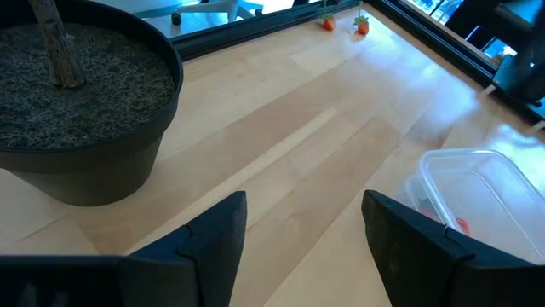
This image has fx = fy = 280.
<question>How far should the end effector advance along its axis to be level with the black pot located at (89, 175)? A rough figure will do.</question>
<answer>About 4 centimeters, forward only.</answer>
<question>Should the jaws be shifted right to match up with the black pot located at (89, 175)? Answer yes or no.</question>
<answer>No</answer>
